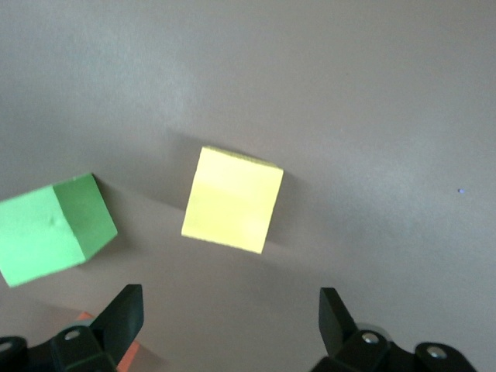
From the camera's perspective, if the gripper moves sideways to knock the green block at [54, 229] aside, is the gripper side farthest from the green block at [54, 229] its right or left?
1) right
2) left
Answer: 1
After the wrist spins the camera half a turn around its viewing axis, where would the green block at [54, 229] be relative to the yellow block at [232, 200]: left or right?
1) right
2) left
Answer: 1
